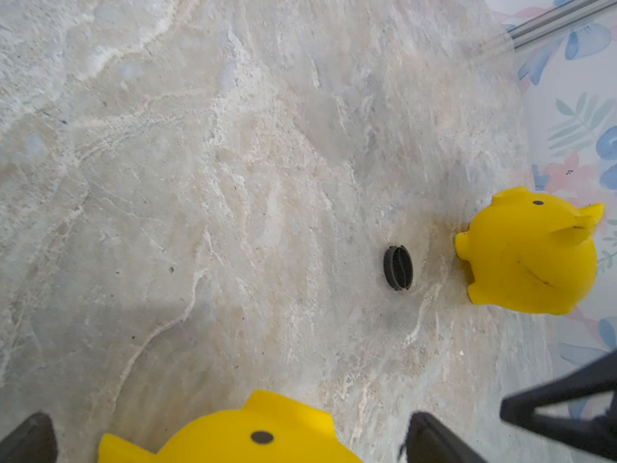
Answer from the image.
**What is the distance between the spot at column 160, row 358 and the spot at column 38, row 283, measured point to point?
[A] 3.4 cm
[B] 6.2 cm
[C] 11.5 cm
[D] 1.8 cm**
[B] 6.2 cm

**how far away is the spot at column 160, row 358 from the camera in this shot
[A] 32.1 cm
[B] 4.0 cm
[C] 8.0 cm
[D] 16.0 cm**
[D] 16.0 cm

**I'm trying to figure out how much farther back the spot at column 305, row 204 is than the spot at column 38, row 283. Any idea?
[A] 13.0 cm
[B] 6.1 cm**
[A] 13.0 cm

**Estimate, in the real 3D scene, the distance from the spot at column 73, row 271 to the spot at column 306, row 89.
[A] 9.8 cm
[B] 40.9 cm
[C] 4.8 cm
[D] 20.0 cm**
[D] 20.0 cm

